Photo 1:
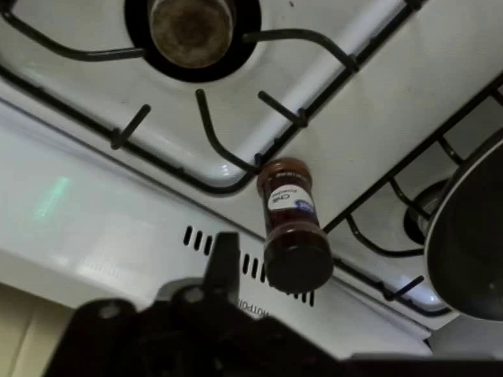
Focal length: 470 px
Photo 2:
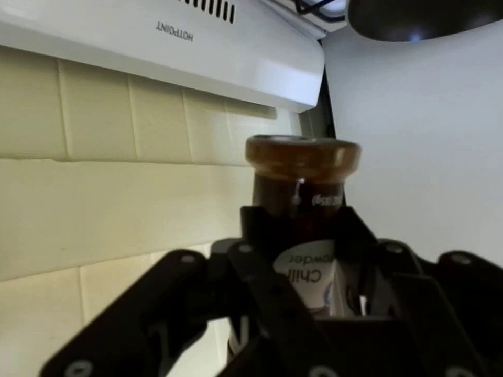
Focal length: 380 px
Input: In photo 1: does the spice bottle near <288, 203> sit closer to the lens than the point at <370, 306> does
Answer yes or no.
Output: Yes.
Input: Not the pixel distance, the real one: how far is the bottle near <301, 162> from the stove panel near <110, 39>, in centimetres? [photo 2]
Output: 24.1
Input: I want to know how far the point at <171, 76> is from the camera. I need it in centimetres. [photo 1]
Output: 37.0
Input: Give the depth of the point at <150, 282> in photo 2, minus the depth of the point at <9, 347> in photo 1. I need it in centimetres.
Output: -26.0
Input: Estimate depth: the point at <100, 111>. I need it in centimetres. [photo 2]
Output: 39.0
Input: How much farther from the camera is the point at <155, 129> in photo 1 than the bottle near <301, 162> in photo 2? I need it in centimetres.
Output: 25.3
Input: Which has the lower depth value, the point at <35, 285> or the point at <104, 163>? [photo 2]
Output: point at <35, 285>
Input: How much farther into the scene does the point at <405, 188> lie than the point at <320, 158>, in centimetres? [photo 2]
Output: 46.6
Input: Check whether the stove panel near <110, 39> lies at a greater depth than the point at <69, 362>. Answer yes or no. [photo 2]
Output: Yes.
